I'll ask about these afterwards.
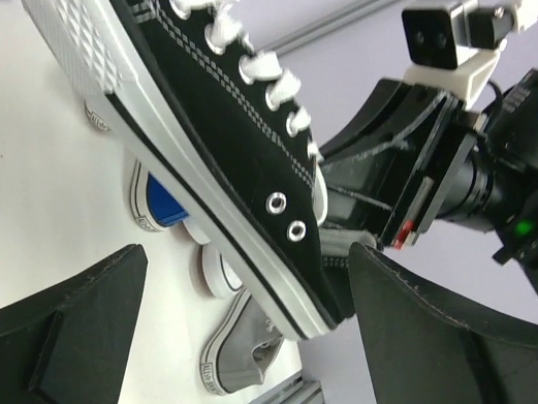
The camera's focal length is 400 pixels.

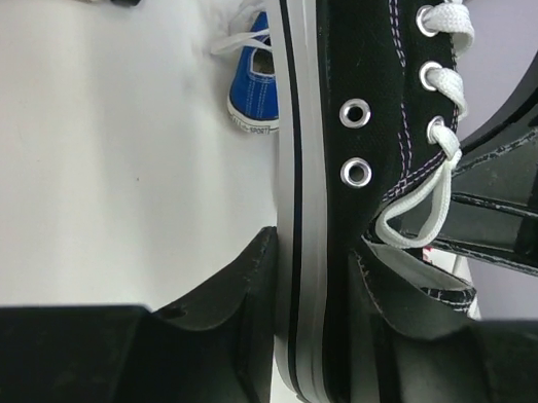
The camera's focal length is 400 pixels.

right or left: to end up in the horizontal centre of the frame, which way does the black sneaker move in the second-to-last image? right
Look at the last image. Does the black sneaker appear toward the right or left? right
